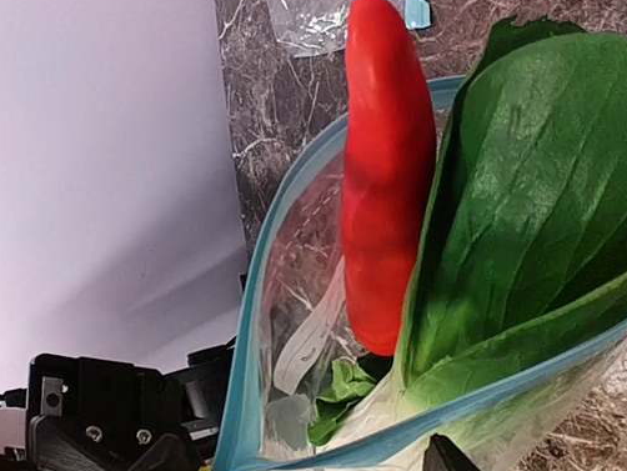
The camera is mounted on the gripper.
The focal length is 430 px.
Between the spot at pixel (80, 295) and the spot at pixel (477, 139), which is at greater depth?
The spot at pixel (80, 295).

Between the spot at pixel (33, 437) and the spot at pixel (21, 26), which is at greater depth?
The spot at pixel (21, 26).

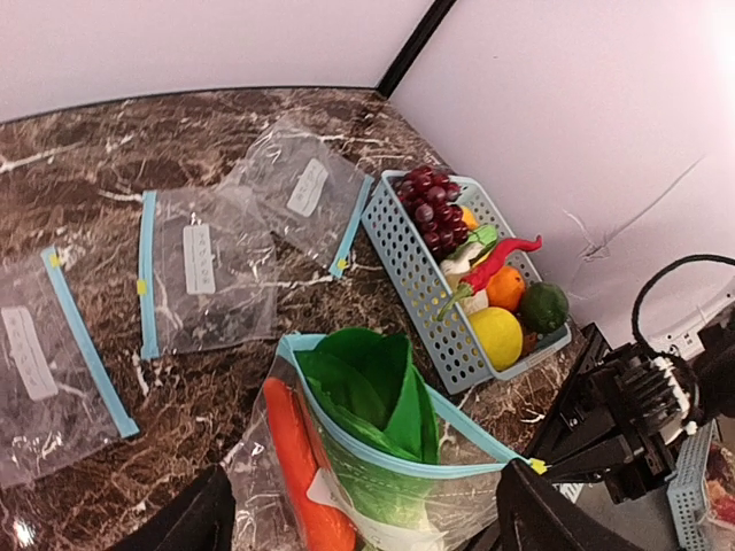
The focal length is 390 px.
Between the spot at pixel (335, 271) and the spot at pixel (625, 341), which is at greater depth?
The spot at pixel (625, 341).

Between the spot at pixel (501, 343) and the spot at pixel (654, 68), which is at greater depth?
The spot at pixel (654, 68).

